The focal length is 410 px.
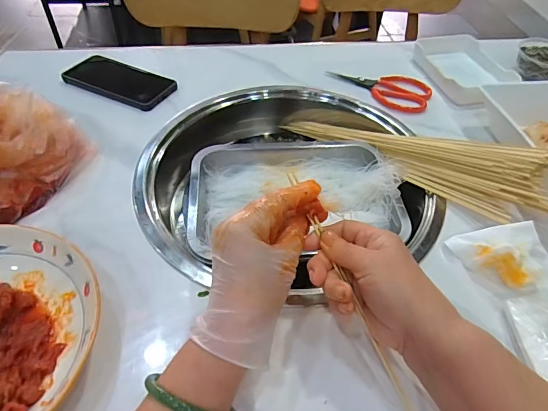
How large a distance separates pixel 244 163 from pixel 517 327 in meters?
0.371

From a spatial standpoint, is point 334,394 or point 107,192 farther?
point 107,192

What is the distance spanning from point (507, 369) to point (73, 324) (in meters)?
0.349

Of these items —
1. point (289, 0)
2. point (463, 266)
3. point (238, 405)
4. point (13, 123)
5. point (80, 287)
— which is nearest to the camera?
point (238, 405)

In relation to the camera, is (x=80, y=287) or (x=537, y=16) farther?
(x=537, y=16)

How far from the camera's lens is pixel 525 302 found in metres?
0.381

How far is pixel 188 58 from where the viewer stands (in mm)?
687

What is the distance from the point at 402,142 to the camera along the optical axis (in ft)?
1.817

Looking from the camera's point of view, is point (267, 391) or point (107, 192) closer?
point (267, 391)

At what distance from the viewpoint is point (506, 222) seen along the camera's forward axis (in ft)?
1.470

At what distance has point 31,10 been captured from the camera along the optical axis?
6.785 ft

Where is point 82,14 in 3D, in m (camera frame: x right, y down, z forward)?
(-0.874, -0.873, 1.897)

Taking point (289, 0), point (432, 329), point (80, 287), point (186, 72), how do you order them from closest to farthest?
point (432, 329) < point (80, 287) < point (186, 72) < point (289, 0)

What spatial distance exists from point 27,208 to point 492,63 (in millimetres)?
719

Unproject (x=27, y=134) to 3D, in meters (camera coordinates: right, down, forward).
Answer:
(-0.272, -0.078, 0.464)

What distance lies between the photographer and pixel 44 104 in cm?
47.1

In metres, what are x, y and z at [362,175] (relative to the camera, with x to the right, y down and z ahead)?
(0.116, -0.039, 0.528)

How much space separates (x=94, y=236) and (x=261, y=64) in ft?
1.370

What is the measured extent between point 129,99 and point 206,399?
0.465 meters

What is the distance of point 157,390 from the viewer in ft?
0.950

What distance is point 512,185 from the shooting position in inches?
17.73

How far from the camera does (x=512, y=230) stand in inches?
17.00

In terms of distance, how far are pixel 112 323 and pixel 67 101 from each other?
1.175ft
